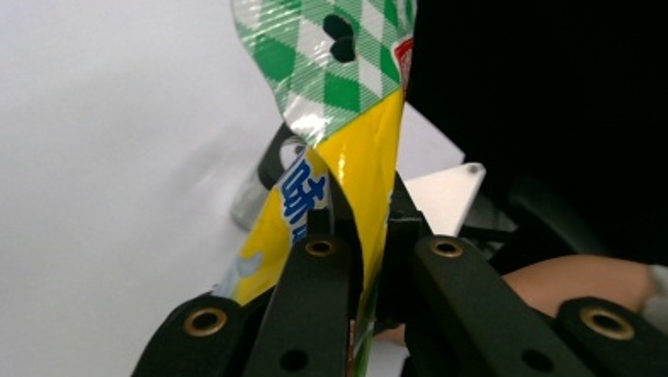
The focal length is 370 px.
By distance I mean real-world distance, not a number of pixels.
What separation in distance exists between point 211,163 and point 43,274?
15.6 cm

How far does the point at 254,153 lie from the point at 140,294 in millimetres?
174

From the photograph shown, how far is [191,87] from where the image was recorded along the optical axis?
379mm

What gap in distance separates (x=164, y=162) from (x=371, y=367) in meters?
0.259

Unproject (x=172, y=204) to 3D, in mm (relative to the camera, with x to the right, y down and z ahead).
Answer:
(-136, 14, 306)

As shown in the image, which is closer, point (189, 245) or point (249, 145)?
point (189, 245)

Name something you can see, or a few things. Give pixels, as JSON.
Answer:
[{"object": "pouch", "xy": [357, 141]}]

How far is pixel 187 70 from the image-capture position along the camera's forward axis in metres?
0.389

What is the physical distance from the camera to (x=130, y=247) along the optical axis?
0.890ft

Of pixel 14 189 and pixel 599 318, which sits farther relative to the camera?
pixel 14 189

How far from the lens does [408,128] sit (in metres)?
0.564

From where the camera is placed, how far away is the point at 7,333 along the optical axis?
212mm

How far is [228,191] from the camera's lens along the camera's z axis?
0.342 metres

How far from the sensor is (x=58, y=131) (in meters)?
0.283

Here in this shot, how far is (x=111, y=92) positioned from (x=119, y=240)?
0.474ft

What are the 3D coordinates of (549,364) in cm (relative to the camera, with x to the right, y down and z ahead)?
(2.9, 2.3, 5.0)

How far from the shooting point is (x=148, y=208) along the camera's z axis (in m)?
0.293

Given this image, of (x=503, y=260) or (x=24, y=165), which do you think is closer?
(x=24, y=165)
